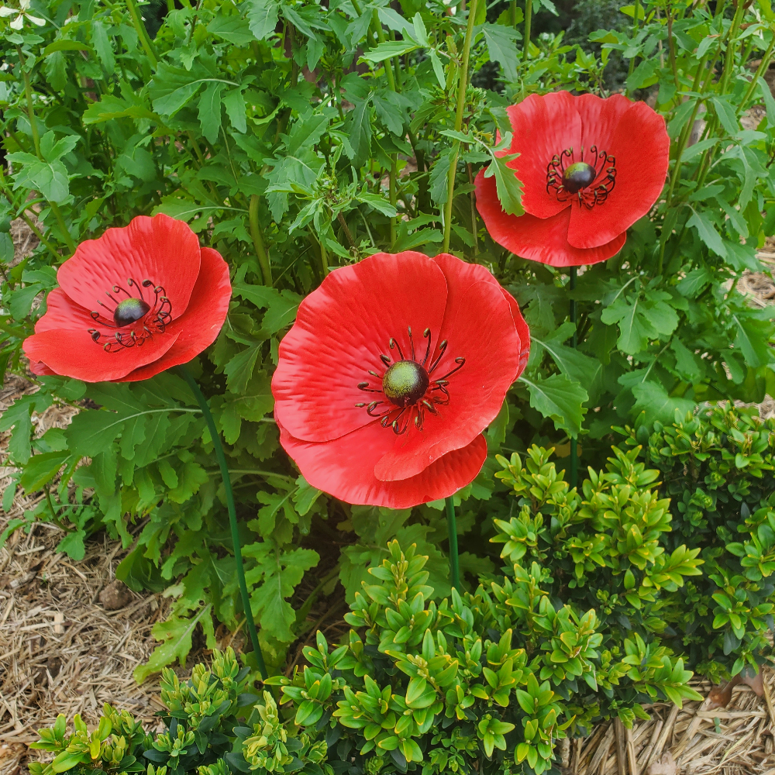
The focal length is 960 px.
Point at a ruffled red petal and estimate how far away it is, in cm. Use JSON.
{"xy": [469, 384], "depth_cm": 45.5}
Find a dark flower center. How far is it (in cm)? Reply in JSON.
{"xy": [409, 386], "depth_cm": 45.5}
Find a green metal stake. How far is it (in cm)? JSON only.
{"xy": [230, 517], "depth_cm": 55.4}
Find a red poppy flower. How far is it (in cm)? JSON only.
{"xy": [397, 377], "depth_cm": 45.6}
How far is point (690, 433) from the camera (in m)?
0.577
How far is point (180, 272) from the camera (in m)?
0.533
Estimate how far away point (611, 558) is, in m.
0.540
